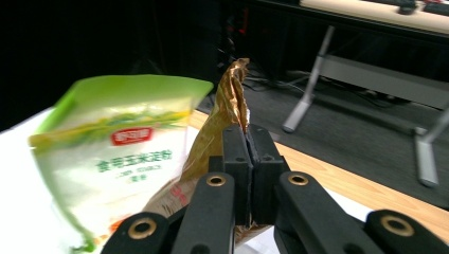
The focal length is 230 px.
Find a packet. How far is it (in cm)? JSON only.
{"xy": [108, 141], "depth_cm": 21.0}
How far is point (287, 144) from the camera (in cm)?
138.5
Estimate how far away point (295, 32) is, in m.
1.825
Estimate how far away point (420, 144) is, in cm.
142.8
